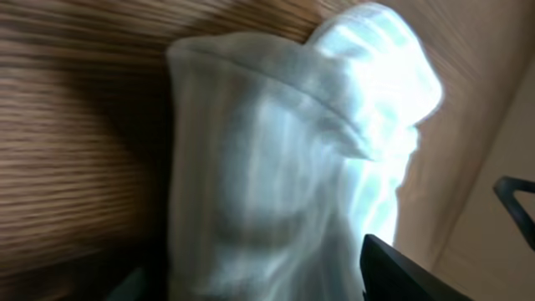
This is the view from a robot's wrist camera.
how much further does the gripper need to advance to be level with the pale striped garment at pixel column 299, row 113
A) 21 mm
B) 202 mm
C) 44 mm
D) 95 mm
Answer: A) 21 mm
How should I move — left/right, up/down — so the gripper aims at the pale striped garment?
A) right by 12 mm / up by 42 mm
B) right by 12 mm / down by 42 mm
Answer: A) right by 12 mm / up by 42 mm
